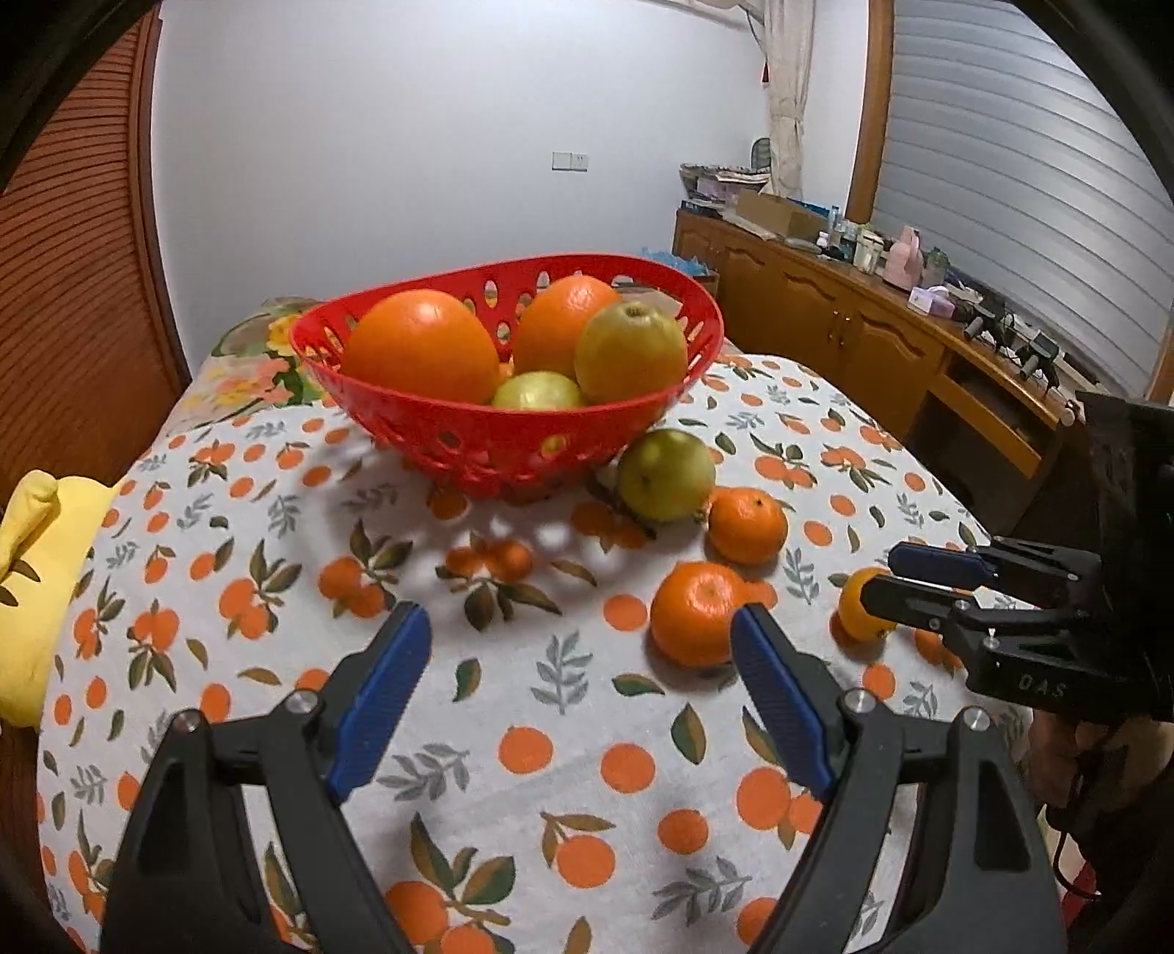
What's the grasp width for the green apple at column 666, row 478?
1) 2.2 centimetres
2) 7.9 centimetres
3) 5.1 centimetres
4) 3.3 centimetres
3

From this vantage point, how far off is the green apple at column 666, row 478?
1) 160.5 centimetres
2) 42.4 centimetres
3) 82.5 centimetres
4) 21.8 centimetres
4

